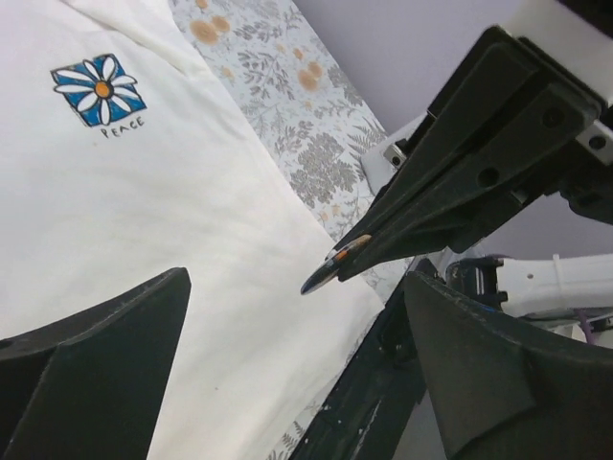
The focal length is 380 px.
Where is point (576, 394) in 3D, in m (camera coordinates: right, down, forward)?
(0.044, 0.025, 0.059)

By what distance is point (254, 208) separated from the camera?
0.47m

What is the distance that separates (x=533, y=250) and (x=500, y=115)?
69.7 centimetres

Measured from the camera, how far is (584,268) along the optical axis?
16.36 inches

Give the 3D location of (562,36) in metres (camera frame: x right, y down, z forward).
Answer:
(0.112, -0.084, 0.158)

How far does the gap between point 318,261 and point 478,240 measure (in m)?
0.30

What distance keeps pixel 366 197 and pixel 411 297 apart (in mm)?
485

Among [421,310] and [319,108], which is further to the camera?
[319,108]

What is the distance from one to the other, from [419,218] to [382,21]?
1.980 ft

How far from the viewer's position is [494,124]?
16.7 centimetres

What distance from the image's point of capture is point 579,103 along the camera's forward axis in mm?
149

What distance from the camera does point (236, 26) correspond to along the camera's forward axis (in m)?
0.57

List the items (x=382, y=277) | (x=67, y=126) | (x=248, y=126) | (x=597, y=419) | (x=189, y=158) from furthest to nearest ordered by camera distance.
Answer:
(x=382, y=277) > (x=248, y=126) > (x=189, y=158) > (x=67, y=126) > (x=597, y=419)

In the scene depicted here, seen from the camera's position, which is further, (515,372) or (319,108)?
(319,108)

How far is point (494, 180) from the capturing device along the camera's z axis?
0.17m

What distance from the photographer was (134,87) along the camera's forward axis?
42.6 cm

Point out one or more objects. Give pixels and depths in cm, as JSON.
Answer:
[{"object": "brooch", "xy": [330, 268], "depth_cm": 18.0}]

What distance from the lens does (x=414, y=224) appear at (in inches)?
6.98
